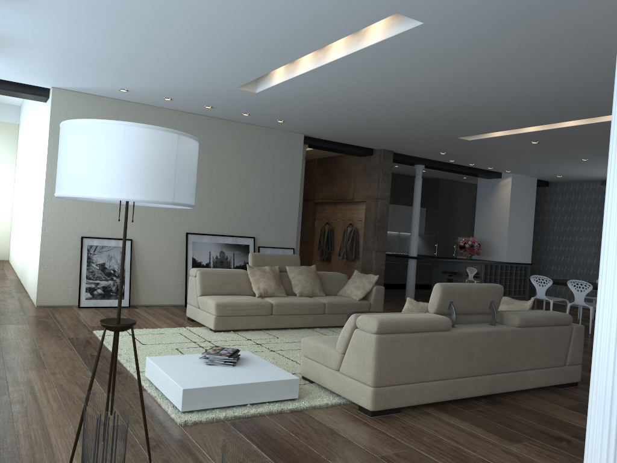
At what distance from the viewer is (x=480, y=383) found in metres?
4.35

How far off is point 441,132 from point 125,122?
665 cm

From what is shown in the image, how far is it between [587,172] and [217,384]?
10424 millimetres

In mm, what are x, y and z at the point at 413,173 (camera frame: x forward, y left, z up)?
(13831, -2706, 1489)

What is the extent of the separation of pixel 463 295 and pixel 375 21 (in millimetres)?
2337

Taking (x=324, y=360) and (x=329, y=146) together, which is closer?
(x=324, y=360)

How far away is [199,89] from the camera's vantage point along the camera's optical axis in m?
6.83

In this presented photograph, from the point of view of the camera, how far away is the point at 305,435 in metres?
3.36

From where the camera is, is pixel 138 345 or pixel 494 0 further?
pixel 138 345

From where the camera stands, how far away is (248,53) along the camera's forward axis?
17.3ft

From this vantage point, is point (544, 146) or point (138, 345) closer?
point (138, 345)

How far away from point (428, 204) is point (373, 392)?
11.3 m

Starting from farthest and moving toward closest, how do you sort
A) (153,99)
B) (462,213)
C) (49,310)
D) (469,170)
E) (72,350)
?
(462,213) → (469,170) → (153,99) → (49,310) → (72,350)

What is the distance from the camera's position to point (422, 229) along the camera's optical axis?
14572 millimetres

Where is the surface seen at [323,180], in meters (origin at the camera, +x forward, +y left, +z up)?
(12.02, -0.35, 1.15)

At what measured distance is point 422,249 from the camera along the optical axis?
14669 mm

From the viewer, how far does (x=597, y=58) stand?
473 centimetres

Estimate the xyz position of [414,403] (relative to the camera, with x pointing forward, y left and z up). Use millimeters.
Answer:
(3975, -791, -1280)

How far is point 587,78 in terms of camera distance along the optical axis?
5267 millimetres

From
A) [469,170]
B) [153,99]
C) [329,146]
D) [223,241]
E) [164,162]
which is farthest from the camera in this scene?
[469,170]

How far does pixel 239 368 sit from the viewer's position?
163 inches

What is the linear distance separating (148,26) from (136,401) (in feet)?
10.5

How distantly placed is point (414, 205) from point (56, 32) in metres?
8.00
